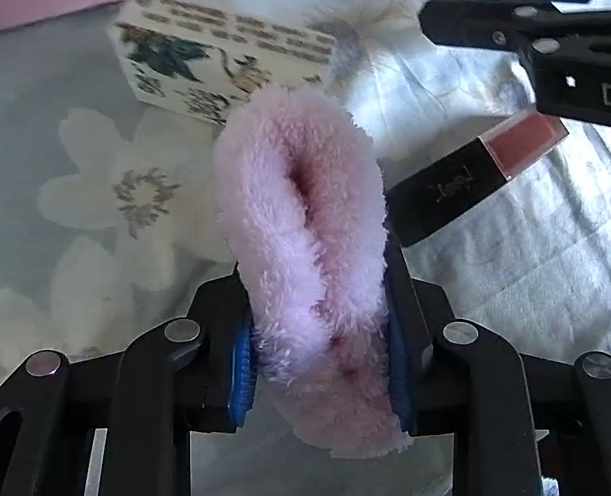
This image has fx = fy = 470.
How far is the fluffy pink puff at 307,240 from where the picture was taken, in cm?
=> 9.8 centimetres
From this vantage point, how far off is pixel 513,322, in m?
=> 0.176 metres
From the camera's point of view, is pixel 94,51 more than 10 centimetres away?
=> yes
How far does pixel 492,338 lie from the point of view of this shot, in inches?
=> 3.2 inches
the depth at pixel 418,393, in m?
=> 0.077 metres
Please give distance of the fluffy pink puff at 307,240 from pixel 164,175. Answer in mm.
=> 82 millimetres
